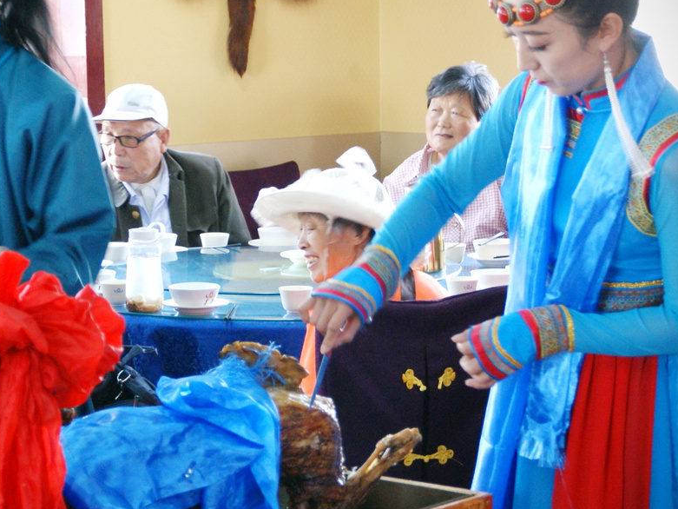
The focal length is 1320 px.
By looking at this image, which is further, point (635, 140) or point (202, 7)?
point (202, 7)

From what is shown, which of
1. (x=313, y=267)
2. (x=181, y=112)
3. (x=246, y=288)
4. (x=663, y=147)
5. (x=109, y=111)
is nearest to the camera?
(x=663, y=147)

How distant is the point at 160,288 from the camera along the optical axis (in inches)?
126

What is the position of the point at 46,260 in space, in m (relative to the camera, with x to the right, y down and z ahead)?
(-0.43, 0.01, 1.91)

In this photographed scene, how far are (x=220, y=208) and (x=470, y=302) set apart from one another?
1961 millimetres

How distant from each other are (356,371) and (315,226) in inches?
12.7

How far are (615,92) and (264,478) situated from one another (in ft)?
2.32

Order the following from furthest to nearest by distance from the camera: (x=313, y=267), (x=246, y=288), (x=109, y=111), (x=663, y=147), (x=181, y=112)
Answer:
(x=181, y=112)
(x=109, y=111)
(x=246, y=288)
(x=313, y=267)
(x=663, y=147)

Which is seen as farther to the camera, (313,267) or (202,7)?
(202,7)

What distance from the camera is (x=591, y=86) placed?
6.10 ft

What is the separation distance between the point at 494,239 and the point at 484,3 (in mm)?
2045

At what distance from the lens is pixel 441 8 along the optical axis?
5925 millimetres

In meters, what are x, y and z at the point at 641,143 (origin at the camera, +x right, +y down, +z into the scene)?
(0.40, -0.15, 1.78)

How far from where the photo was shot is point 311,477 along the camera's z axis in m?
1.72

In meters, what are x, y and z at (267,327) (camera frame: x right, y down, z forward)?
(-0.16, 0.17, 3.03)

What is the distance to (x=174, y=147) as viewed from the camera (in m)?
5.48

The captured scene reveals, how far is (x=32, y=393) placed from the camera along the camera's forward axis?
1.45m

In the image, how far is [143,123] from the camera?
422cm

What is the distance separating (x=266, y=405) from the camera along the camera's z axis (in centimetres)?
168

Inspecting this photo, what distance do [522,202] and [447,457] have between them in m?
0.96

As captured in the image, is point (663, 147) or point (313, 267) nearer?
point (663, 147)

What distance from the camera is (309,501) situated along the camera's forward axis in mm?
1721

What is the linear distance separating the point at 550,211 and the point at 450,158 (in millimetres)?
244
